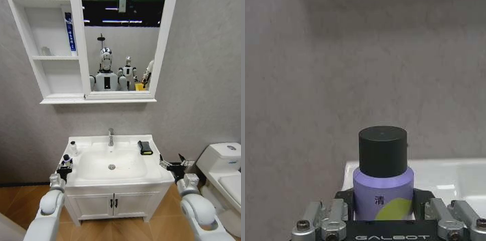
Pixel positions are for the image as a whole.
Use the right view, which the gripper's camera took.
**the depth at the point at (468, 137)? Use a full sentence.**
The point at (468, 137) sits 49.3 cm from the camera.

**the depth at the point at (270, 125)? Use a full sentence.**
The point at (270, 125) sits 51.8 cm from the camera.

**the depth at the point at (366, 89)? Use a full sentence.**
The point at (366, 89) sits 49.4 cm from the camera.

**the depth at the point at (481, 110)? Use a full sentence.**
The point at (481, 110) sits 48.3 cm from the camera.

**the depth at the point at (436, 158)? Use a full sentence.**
The point at (436, 158) sits 50.3 cm from the camera.

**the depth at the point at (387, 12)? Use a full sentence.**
The point at (387, 12) sits 47.1 cm from the camera.

